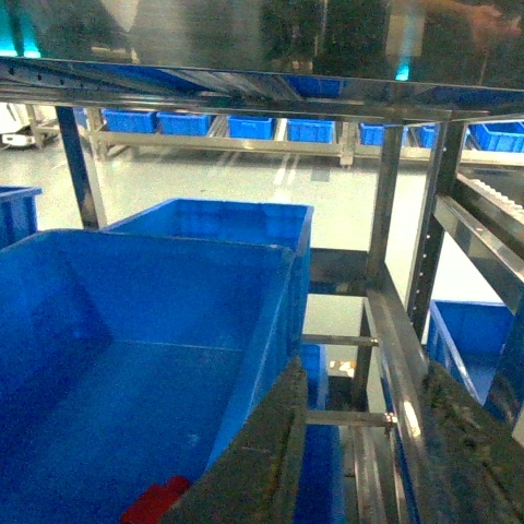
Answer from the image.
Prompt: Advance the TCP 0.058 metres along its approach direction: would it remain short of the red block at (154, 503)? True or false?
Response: true

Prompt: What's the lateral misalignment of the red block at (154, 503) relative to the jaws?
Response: 0.15 metres left

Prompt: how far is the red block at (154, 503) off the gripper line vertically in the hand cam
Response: 0.28 metres down

